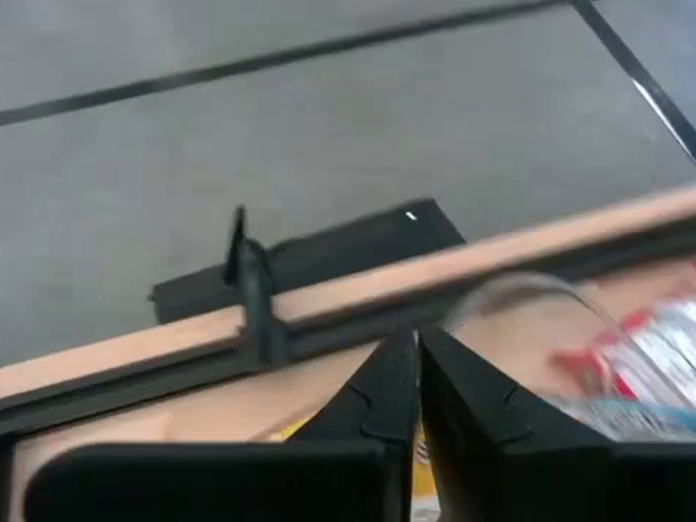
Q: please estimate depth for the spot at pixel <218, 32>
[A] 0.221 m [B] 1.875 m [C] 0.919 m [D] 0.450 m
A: B
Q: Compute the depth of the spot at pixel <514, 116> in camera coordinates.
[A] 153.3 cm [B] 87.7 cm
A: A
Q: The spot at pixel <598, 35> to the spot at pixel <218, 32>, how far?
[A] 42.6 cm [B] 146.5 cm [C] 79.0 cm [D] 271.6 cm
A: B
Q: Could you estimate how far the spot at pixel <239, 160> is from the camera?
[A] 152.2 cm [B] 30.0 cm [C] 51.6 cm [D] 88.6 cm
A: A
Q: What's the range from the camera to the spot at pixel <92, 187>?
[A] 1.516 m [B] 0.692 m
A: A
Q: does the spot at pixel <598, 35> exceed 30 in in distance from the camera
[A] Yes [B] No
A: A
